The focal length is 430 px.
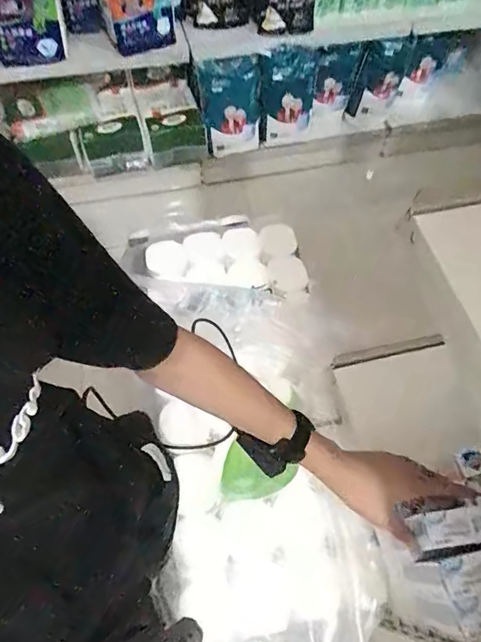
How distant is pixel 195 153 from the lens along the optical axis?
1622 mm

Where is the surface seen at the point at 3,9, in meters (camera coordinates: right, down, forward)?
(-0.640, -0.841, 1.171)

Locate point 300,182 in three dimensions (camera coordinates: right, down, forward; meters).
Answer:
(0.241, -0.557, 1.743)

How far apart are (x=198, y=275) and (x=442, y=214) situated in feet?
4.51

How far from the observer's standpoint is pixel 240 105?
5.009ft

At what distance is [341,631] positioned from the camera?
58.2cm

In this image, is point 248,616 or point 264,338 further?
point 264,338

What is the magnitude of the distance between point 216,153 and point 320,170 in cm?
43.3

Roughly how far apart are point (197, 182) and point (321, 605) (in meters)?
1.47

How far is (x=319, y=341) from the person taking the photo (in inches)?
28.00

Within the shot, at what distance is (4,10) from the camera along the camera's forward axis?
1173mm

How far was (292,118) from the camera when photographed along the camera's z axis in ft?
5.08

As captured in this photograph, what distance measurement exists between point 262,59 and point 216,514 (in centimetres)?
136.5

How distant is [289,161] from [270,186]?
0.388ft

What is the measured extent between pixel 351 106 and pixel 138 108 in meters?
0.80

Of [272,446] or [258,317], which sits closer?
[272,446]

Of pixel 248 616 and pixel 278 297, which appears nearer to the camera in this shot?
pixel 248 616

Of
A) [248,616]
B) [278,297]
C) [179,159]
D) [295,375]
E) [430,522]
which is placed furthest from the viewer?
[179,159]

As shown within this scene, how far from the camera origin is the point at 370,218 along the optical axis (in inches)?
69.99

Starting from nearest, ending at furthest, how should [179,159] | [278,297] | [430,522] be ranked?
[430,522] < [278,297] < [179,159]

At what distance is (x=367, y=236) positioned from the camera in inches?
71.34

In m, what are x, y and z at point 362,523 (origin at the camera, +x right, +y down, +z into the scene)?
(0.180, 0.299, 0.641)

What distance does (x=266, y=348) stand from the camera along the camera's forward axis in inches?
28.50
